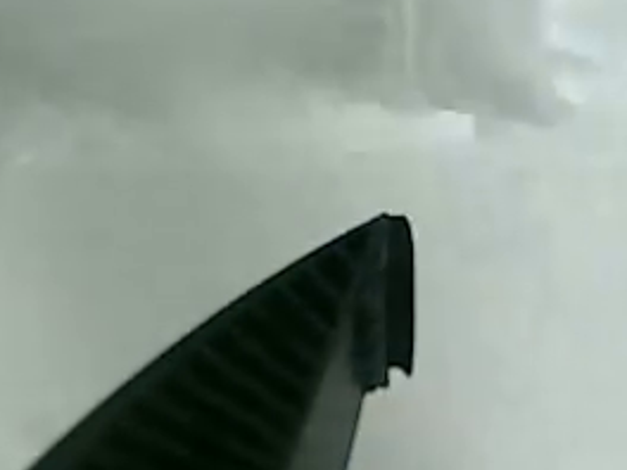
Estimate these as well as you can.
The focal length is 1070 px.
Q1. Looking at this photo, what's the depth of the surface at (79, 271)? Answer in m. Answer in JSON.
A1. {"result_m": 0.215}

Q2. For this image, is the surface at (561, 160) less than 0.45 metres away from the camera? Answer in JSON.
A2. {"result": true}

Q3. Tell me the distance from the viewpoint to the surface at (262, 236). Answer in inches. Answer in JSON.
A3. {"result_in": 8.0}

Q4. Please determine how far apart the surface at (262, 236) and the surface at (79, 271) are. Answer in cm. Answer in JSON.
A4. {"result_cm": 3.6}

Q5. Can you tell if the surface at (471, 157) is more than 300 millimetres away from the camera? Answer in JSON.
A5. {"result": false}

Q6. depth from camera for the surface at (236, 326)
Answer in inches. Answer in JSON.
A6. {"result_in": 4.6}

